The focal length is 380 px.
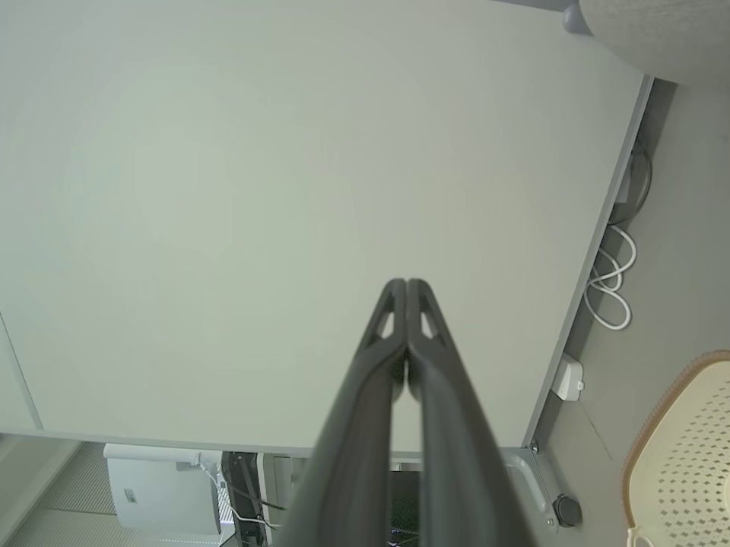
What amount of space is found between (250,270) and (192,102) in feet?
0.96

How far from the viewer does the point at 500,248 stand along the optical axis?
680 mm

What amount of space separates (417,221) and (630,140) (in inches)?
15.60

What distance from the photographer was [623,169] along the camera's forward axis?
1.990 feet

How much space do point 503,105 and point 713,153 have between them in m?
0.33

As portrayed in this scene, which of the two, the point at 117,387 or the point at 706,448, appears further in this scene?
the point at 117,387

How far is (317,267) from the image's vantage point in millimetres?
714

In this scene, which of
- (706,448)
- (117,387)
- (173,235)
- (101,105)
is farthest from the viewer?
(117,387)

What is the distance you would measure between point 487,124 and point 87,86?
2.047 feet

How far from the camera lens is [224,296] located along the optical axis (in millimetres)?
749

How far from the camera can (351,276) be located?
719mm

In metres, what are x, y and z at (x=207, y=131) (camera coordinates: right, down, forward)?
(-0.249, -0.226, 0.619)

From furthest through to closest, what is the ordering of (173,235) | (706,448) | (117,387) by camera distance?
(117,387)
(173,235)
(706,448)

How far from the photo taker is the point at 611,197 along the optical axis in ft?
2.06

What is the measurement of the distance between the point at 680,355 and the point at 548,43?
536 mm

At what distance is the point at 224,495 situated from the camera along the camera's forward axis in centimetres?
113.3

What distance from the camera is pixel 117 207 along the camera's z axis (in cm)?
67.9

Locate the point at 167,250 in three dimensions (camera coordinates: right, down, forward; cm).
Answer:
(-35.4, -4.2, 71.1)

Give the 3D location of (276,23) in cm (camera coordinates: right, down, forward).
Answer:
(-12.9, -36.3, 54.7)

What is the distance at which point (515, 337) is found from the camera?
76.6 centimetres

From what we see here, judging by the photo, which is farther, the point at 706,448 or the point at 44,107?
the point at 44,107

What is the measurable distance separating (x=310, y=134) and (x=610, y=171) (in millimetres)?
524

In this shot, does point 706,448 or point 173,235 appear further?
point 173,235
